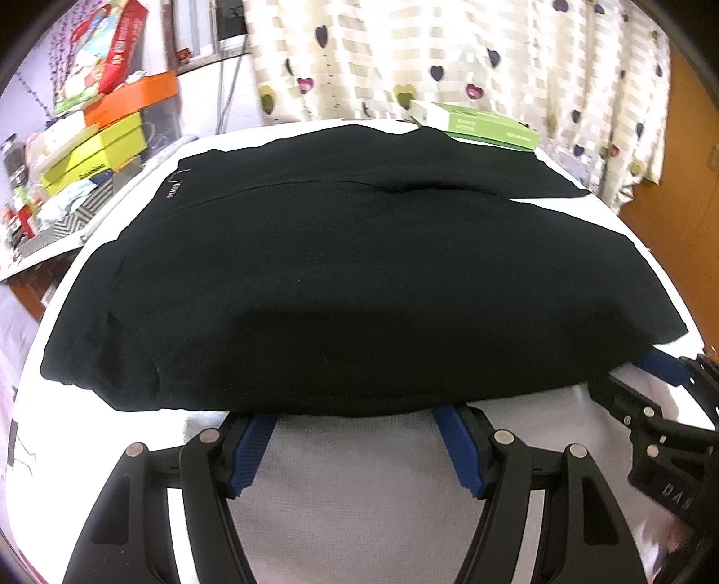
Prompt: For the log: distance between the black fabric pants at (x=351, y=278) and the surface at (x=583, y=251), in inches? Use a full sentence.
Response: The Euclidean distance from the black fabric pants at (x=351, y=278) to the surface at (x=583, y=251) measures 8.4 inches.

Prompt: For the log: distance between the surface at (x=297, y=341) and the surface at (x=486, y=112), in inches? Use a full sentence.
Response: The Euclidean distance from the surface at (x=297, y=341) to the surface at (x=486, y=112) measures 23.7 inches.

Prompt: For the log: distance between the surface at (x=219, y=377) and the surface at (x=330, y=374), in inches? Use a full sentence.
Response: The Euclidean distance from the surface at (x=219, y=377) to the surface at (x=330, y=374) measures 2.0 inches.

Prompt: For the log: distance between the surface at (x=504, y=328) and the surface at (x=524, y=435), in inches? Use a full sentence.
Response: The Euclidean distance from the surface at (x=504, y=328) to the surface at (x=524, y=435) measures 2.2 inches.

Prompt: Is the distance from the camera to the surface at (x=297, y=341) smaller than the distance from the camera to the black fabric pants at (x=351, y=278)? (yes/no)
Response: yes

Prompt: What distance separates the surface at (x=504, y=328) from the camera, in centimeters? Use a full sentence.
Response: In camera coordinates, the surface at (x=504, y=328) has a depth of 13.0 centimeters.

